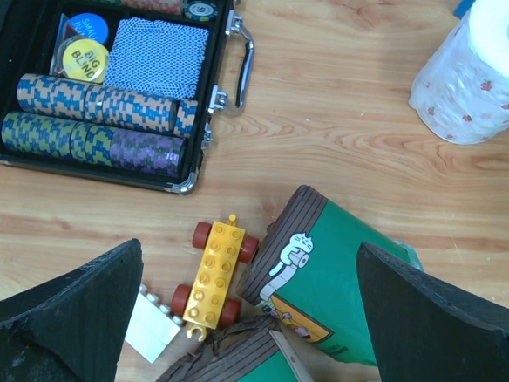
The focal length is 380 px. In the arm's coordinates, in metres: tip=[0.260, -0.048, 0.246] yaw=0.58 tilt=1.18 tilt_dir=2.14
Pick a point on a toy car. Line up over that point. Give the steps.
Toy car: pixel (203, 304)
Where the gripper would land: (243, 284)
Offset right in the picture ≈ -0.036 m
Offset up in the picture ≈ -0.015 m
Picture right, in the arm's axes = (cos(yaw), sin(yaw)) = (cos(0.58), sin(0.58)) = (0.836, 0.548)
Picture up, in the arm's axes = (-sin(yaw), cos(yaw)) = (-0.548, 0.836)
Move = offset right × picture right + offset up × picture up = -0.036 × (0.836, 0.548) + (-0.015) × (-0.548, 0.836) = (-0.022, -0.032) m
Goal = tip + move = (0.260, -0.048) + (-0.022, -0.032) = (0.238, -0.080) m
Length of the move = √((-0.022)² + (-0.032)²) = 0.039 m
Lined up to begin with (within 0.02 m)? 0.039 ≥ 0.02, so no
